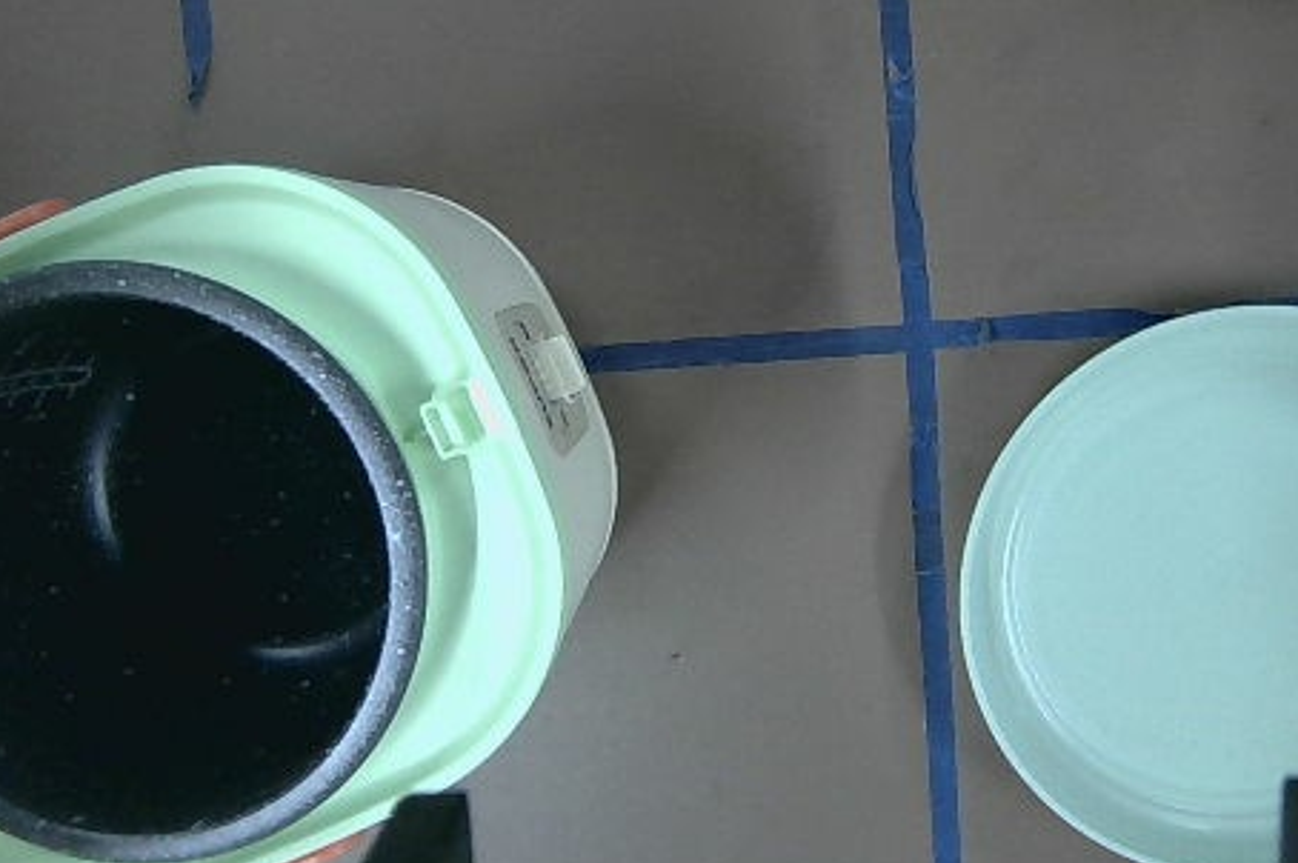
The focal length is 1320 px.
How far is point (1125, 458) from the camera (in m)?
0.458
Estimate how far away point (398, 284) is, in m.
0.310
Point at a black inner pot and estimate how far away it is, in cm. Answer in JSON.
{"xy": [138, 544], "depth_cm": 40.5}
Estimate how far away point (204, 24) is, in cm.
46.4
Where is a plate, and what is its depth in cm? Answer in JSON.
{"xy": [1262, 538], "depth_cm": 46.3}
